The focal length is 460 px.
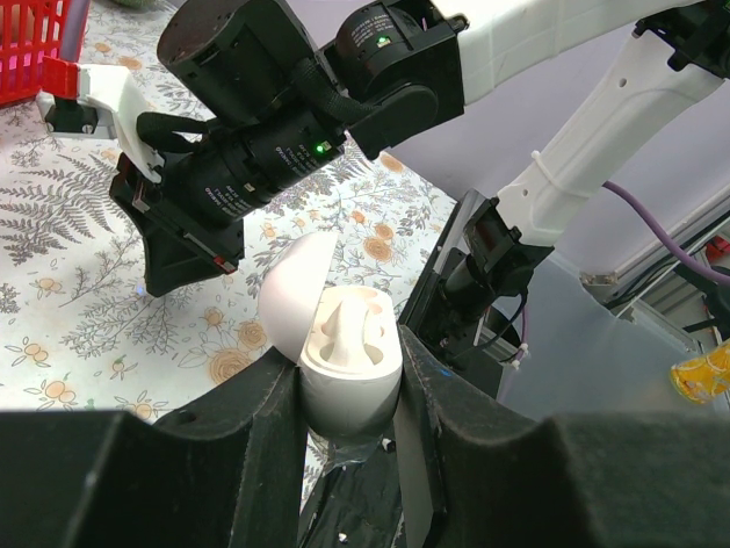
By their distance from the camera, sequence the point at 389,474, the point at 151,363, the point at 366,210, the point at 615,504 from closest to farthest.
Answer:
the point at 615,504
the point at 151,363
the point at 389,474
the point at 366,210

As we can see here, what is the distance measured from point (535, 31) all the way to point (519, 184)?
195mm

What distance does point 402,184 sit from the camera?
714 millimetres

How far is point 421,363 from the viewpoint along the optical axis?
0.105 meters

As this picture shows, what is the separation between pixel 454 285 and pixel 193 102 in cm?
41.8

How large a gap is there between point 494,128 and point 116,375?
63.5 cm

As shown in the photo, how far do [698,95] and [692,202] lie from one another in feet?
1.344

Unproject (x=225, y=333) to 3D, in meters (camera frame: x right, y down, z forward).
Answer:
(-0.125, 0.053, 0.404)

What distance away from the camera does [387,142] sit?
28.1 centimetres

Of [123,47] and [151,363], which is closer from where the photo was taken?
[151,363]

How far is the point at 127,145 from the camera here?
0.262 meters

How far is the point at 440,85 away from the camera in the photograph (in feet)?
0.884

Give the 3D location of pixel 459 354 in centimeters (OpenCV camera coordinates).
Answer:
(10.6, 9.1, 51.6)

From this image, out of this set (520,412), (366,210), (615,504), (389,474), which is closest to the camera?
(615,504)

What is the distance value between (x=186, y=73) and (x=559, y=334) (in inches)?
23.13

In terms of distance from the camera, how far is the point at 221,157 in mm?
283

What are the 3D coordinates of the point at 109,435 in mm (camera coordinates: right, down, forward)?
(-19, 12, 33)

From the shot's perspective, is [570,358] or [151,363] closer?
[151,363]

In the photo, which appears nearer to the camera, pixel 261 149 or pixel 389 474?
pixel 261 149

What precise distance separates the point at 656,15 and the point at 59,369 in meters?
0.505

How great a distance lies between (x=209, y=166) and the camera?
0.286 meters

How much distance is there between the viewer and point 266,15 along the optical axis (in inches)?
8.75

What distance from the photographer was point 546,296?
2.283 feet
